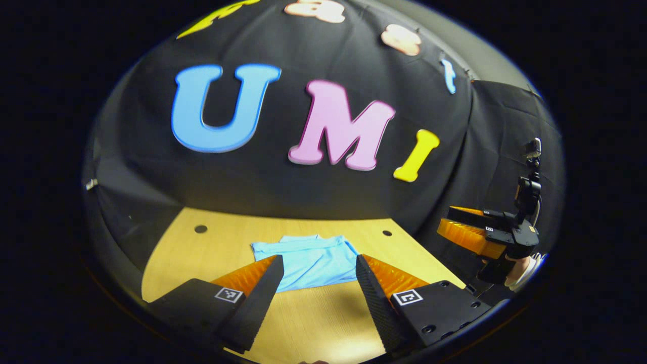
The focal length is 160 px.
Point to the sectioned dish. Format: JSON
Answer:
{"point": null}
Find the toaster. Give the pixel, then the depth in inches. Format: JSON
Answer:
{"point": null, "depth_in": null}
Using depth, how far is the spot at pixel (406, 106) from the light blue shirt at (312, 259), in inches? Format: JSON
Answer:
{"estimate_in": 28.8}
